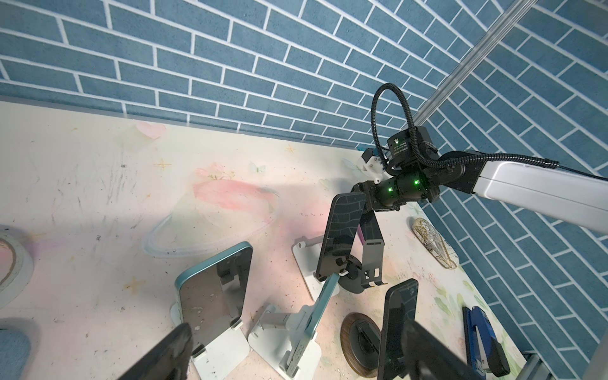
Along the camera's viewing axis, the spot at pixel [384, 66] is 59 cm out.
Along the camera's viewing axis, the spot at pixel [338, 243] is 36 cm out.
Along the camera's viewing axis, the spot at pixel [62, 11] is 33 cm out.
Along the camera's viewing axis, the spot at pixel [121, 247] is 31 cm out.
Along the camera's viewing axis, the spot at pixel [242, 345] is 30 cm out.
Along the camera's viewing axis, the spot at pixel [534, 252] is 58 cm out.
